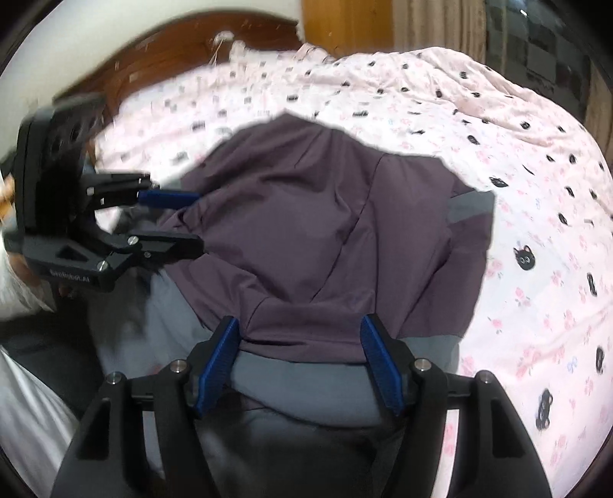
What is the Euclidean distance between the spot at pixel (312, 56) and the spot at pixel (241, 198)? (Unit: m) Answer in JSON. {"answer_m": 1.363}
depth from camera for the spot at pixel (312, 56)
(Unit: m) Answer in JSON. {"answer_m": 0.976}
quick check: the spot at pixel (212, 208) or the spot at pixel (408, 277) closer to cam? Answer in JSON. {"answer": "spot at pixel (408, 277)"}
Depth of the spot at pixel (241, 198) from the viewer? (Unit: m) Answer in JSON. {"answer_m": 0.155}
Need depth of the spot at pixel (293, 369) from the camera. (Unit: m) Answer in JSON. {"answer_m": 0.105}
